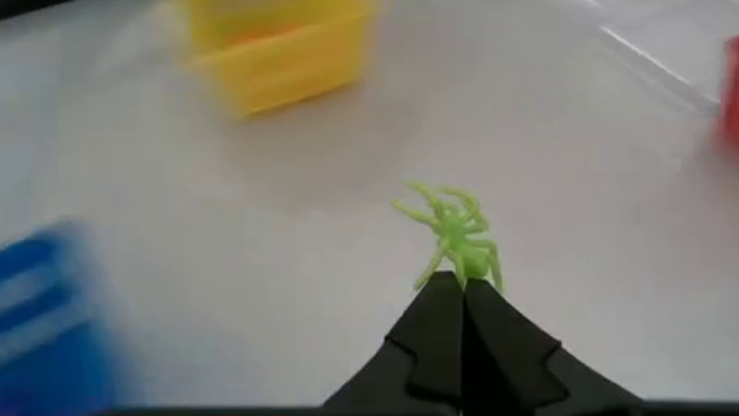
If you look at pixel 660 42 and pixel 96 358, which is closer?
pixel 96 358

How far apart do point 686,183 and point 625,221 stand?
0.156ft

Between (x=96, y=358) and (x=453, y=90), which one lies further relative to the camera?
(x=453, y=90)

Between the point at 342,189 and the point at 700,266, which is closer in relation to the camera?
the point at 700,266

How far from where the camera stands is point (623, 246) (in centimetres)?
26.4

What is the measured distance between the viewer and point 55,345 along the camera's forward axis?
0.840 feet

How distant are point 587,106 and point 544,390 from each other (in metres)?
0.310

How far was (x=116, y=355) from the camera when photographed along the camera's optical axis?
25.9 centimetres

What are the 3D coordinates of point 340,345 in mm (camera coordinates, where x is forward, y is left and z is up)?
(248, 13, -63)

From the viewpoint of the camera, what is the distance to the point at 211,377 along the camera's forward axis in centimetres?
24.6

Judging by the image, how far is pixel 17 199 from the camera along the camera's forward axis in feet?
1.090

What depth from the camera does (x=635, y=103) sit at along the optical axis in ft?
1.077

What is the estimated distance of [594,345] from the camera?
0.764ft

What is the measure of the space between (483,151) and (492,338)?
0.252 metres

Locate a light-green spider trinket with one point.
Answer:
(451, 239)

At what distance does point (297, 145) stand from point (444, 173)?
0.312 feet

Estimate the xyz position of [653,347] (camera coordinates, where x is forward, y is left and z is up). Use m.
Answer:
(0.228, -0.126, -0.062)

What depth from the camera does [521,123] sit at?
0.329 m
